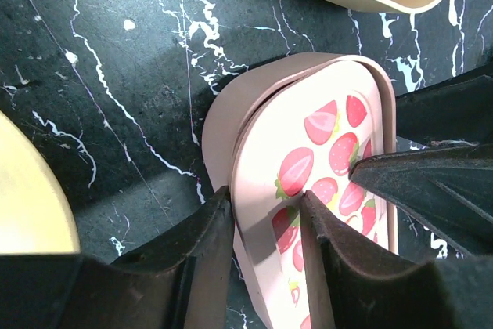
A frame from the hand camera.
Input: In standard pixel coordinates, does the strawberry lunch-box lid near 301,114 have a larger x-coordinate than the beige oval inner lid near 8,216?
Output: yes
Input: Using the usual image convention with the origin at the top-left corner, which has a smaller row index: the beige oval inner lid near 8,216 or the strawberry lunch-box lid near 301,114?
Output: the strawberry lunch-box lid
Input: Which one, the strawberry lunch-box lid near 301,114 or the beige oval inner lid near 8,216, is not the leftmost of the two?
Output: the strawberry lunch-box lid
